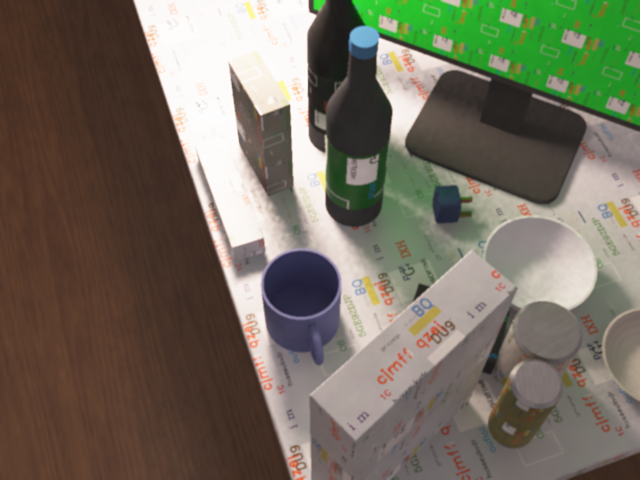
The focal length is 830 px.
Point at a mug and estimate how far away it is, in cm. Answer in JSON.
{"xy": [302, 295], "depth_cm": 102.8}
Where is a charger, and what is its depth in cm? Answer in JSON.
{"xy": [449, 204], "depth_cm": 105.3}
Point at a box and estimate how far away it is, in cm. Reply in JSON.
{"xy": [408, 376], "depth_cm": 68.3}
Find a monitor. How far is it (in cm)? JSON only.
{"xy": [519, 64], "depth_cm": 103.5}
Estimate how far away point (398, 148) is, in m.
1.153
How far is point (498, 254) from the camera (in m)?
1.046
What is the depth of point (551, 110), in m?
1.177
